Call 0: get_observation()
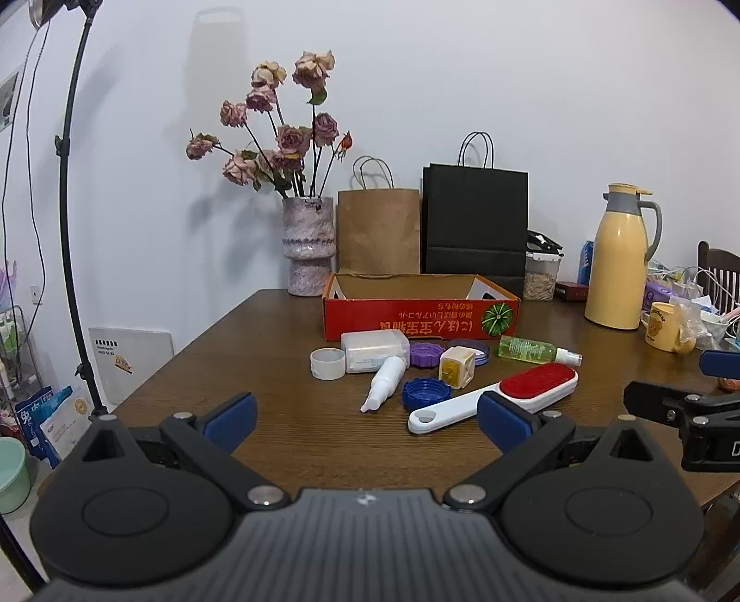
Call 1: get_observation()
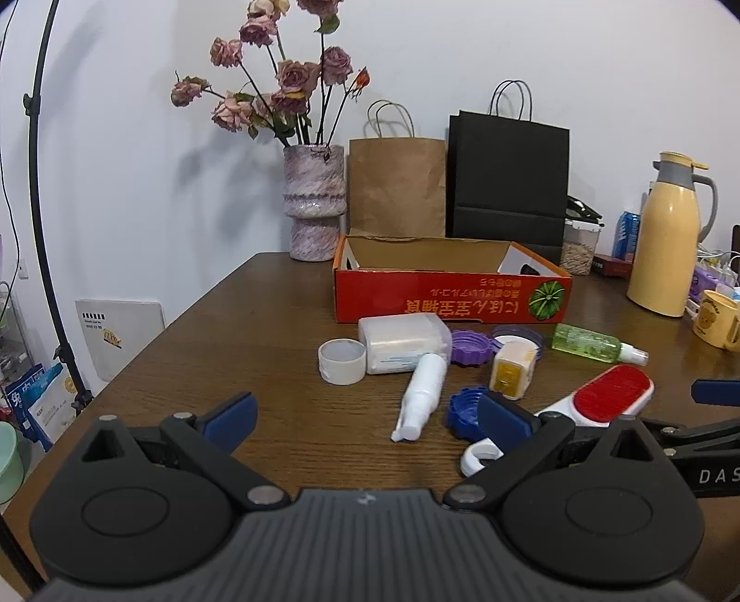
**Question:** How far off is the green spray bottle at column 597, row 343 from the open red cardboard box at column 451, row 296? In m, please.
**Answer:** 0.191 m.

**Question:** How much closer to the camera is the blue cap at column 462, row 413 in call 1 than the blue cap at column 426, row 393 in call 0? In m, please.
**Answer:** 0.109 m.

